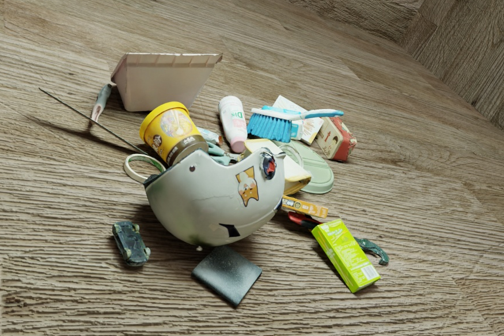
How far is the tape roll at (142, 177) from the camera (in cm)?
108.3
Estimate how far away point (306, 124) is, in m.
1.567
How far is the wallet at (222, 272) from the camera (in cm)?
93.8
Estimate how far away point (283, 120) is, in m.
1.314
